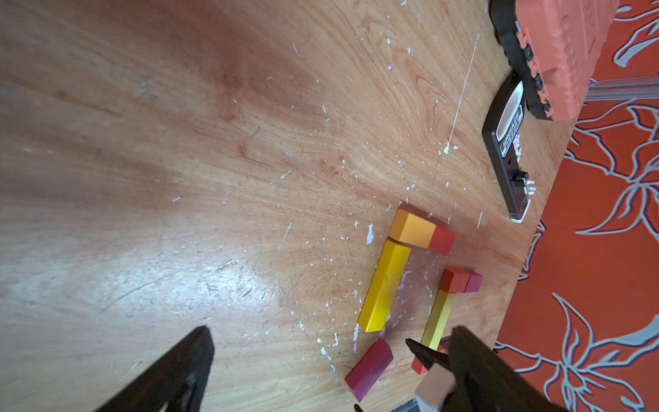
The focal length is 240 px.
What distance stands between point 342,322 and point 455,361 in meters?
0.17

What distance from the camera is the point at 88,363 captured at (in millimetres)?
127

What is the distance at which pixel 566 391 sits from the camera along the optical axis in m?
0.60

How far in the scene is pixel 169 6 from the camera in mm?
112

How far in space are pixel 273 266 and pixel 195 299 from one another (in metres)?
0.05

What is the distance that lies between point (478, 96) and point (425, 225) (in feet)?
0.56

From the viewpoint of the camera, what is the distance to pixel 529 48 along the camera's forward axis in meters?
0.28

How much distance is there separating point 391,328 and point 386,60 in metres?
0.28

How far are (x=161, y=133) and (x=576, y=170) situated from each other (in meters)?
0.93

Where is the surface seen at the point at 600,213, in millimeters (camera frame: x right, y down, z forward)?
(683, 17, 610)

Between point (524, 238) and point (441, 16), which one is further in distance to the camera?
point (524, 238)

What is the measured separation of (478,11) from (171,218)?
0.34 m

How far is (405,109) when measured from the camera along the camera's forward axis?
0.23 metres

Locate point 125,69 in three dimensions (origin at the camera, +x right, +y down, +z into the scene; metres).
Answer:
(-0.092, -0.058, 0.108)

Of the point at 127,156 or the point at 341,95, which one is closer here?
the point at 127,156

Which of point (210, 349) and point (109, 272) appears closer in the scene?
point (210, 349)

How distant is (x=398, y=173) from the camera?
0.794 feet

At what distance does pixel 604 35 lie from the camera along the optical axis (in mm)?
369

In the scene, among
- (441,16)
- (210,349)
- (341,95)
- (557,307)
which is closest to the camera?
(210,349)

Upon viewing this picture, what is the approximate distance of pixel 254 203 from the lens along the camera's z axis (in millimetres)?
160

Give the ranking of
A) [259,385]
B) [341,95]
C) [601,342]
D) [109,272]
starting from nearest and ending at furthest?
[109,272] → [341,95] → [259,385] → [601,342]

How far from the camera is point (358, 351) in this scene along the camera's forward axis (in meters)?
0.27

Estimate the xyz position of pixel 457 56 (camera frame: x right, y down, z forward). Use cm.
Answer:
(13.5, -14.7, 25.3)
